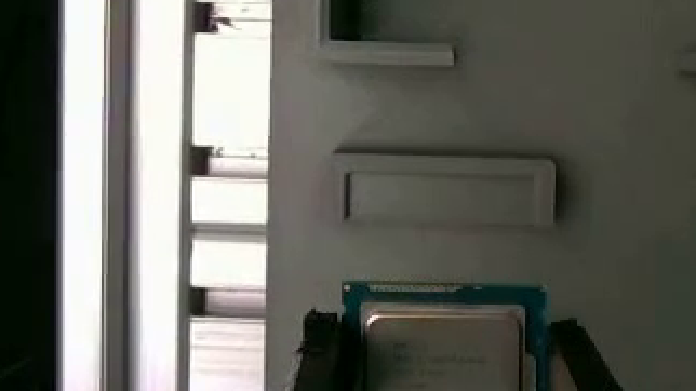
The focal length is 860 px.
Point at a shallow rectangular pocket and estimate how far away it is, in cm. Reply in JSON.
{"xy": [446, 189], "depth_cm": 22.1}
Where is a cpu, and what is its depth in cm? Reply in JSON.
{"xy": [446, 387], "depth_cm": 15.6}
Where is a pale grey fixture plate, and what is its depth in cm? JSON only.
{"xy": [630, 199], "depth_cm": 23.0}
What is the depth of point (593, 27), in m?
0.23
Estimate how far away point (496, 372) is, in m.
0.15
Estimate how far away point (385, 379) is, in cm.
15.6
